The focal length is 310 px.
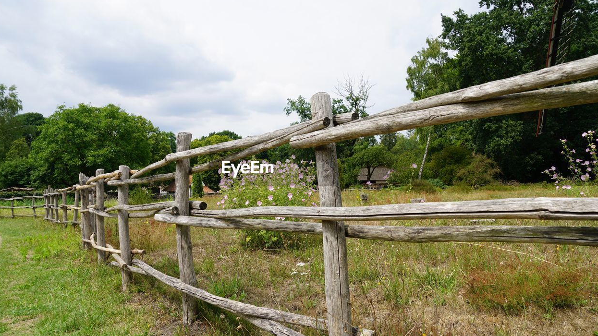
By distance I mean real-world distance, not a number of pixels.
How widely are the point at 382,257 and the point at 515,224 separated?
2572mm

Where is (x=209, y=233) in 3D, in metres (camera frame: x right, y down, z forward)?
(-2.24, 1.63, 7.84)

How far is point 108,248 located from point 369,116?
227 inches

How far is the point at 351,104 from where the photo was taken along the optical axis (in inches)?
1022

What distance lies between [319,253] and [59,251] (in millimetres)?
6703

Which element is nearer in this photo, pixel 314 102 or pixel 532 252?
pixel 314 102

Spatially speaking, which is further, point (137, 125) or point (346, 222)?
point (137, 125)

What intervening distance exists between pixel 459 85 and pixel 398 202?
793 inches

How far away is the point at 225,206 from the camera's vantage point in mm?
6834

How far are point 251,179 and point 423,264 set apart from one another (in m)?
3.91

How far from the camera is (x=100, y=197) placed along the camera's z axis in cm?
612

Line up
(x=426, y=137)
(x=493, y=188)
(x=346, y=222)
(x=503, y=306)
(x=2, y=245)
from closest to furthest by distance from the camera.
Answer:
(x=346, y=222) → (x=503, y=306) → (x=2, y=245) → (x=493, y=188) → (x=426, y=137)

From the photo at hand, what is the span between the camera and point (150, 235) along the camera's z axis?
7.16 m

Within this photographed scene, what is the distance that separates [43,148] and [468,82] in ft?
117

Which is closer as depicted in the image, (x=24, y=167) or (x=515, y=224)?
(x=515, y=224)

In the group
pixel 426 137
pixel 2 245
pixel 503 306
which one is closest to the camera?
pixel 503 306

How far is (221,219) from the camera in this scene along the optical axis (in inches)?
136

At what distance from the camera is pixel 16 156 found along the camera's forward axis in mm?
34274

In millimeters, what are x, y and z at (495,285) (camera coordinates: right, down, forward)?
(2078, 1241, 3275)

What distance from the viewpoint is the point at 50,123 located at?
90.3 ft

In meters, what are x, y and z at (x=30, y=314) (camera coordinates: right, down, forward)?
(-3.79, 2.07, 4.43)

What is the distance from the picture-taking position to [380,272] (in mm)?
4167

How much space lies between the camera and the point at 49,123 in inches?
1087
